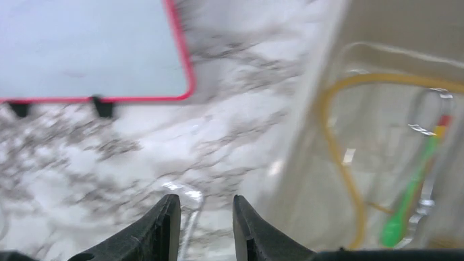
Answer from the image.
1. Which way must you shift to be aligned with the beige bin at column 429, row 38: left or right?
right
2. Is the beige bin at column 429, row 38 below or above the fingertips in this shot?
above
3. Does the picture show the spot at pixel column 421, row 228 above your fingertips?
no
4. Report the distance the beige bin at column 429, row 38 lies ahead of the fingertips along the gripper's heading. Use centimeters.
16.1
